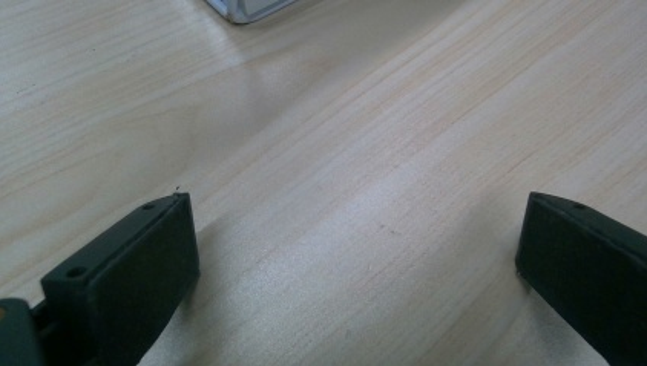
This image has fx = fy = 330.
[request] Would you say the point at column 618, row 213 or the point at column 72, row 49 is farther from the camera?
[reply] The point at column 72, row 49.
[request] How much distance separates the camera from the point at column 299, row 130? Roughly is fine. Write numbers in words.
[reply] Twelve centimetres.
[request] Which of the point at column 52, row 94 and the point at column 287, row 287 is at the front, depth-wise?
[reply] The point at column 287, row 287.
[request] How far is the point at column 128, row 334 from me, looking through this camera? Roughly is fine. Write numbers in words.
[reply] Six centimetres.
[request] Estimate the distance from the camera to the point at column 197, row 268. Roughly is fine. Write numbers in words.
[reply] Nine centimetres.
